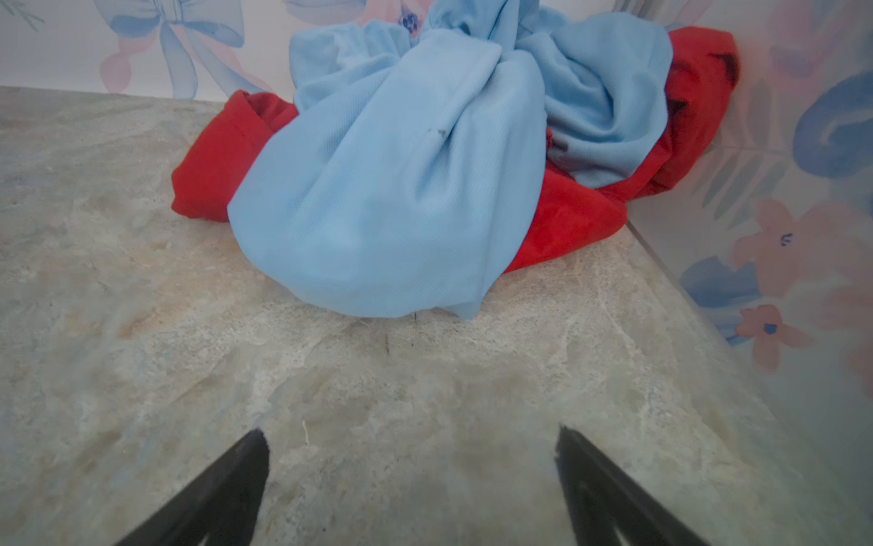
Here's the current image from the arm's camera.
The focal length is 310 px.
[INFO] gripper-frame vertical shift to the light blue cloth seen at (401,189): up: 53 mm
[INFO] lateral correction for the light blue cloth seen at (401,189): left: 6 mm
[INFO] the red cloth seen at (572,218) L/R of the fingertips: right
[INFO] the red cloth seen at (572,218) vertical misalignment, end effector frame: up: 21 mm
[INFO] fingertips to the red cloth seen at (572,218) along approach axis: 150 mm
